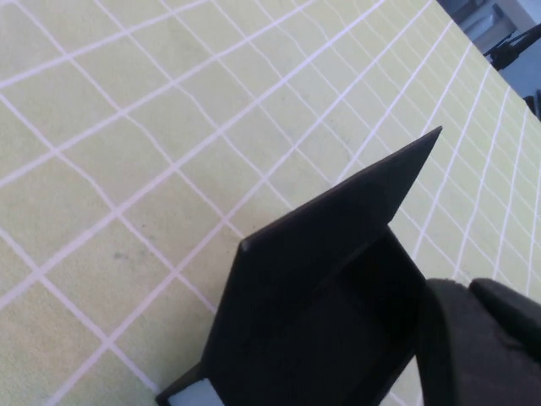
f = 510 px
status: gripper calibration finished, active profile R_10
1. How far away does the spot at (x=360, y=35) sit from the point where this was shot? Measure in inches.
19.3
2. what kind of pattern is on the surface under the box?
a grid of pale crossing lines
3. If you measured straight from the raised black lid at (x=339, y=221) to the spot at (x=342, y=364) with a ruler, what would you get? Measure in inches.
3.8
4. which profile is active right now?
profile R_10
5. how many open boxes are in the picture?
there's just one open box.
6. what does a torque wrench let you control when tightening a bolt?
it lets you control how much twisting force you put on the bolt.
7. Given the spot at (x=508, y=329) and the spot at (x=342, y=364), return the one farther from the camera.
spot at (x=342, y=364)
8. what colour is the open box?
the box is black.
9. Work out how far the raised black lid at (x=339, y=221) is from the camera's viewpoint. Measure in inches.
8.7
